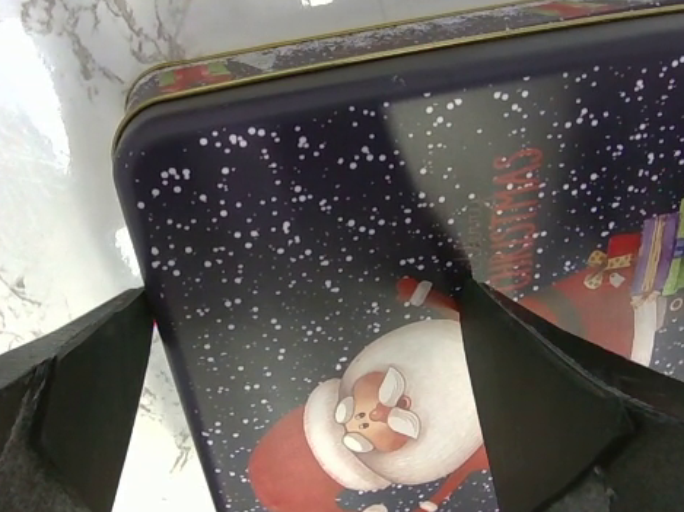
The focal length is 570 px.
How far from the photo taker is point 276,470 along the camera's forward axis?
0.556 feet

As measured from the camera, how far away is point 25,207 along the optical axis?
0.173 m

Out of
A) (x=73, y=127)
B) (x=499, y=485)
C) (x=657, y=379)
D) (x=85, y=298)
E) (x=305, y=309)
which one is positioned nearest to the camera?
(x=657, y=379)

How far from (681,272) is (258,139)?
0.129 metres

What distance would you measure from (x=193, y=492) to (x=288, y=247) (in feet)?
0.548

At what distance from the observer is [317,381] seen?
0.156 m

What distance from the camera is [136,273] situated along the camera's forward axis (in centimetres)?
19.4

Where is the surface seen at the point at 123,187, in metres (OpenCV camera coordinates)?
(-0.047, -0.015, 0.119)

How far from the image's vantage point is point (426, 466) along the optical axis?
0.599 ft

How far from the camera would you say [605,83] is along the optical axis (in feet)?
0.430

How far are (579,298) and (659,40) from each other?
0.070m

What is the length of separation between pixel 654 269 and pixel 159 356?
0.547ft

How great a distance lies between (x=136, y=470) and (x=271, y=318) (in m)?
0.138

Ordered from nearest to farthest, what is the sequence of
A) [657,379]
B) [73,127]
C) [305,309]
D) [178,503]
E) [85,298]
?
1. [657,379]
2. [305,309]
3. [73,127]
4. [85,298]
5. [178,503]

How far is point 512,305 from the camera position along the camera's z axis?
0.126 metres

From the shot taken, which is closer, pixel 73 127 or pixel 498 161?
pixel 498 161

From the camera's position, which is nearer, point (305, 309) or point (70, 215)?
point (305, 309)

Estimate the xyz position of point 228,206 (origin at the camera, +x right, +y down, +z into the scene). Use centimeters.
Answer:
(-2.5, -1.1, 12.5)

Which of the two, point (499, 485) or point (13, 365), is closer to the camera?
point (13, 365)

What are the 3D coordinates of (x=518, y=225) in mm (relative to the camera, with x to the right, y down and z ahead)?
(44, -8, 146)

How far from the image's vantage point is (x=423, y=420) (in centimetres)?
17.3

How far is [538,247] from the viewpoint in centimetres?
15.1

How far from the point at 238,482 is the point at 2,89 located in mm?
133
